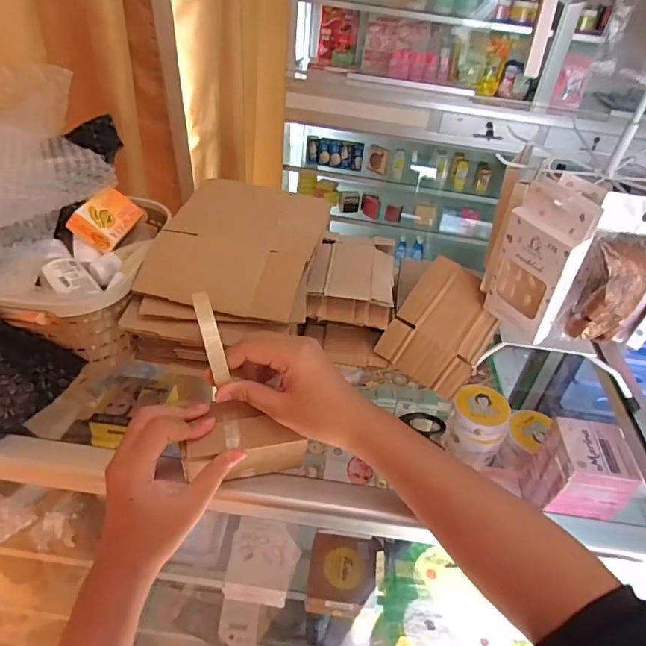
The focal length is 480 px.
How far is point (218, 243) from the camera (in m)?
0.50
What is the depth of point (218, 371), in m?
0.38
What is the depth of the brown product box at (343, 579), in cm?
56.5
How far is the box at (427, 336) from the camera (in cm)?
52.6
